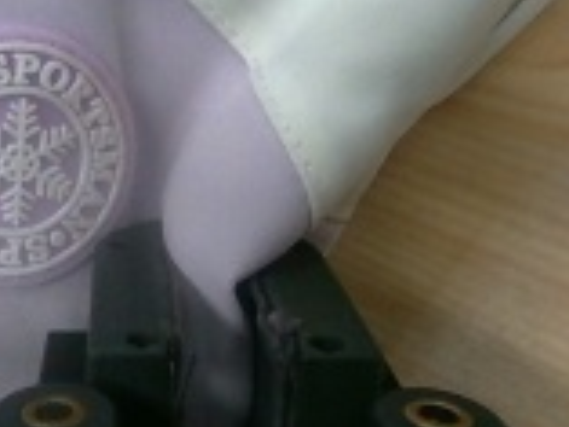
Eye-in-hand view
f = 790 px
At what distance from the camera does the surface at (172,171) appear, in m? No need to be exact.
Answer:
0.10
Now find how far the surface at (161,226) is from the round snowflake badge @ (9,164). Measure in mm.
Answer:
22
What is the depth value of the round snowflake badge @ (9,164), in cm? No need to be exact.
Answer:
9
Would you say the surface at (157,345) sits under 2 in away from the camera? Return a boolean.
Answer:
False
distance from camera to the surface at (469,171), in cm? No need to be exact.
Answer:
15
